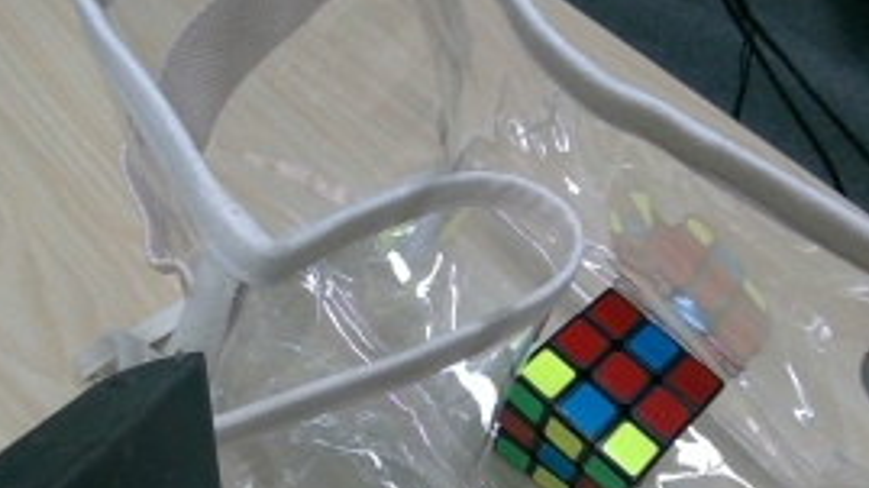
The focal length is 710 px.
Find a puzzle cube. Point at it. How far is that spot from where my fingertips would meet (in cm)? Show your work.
Where the fingertips would meet: pixel (548, 366), depth ~ 11.2 cm
Puzzle cube: pixel (612, 392), depth ~ 24.0 cm
Forward = object depth - fingertip depth = 24.0 - 11.2 = 12.8 cm
Right of the fingertips ~ 3.2 cm
Down from the fingertips ~ 1.6 cm
Total distance = sqrt(forward**2 + right**2 + down**2) = sqrt(12.8**2 + 3.2**2 + 1.6**2) = 13.3 cm
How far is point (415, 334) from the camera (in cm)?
30.7
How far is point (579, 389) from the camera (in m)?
0.239
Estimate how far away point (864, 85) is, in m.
1.504
